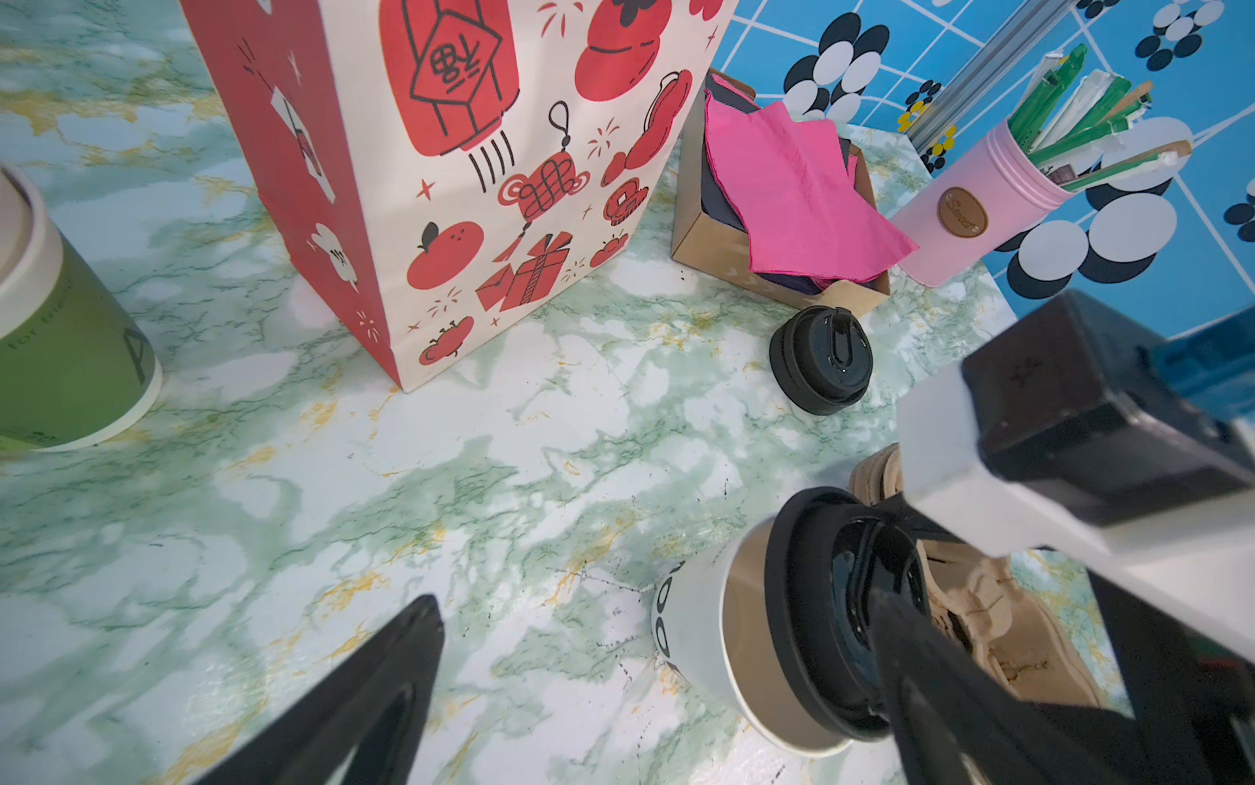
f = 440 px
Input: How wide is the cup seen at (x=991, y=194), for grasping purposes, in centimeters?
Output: 9.6 cm
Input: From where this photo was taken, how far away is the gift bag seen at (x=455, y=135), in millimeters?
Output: 153 mm
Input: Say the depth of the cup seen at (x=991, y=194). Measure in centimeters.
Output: 45.7 cm
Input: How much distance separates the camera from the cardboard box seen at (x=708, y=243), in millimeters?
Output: 380 mm
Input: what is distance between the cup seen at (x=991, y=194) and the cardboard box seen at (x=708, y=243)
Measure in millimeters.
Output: 319 mm
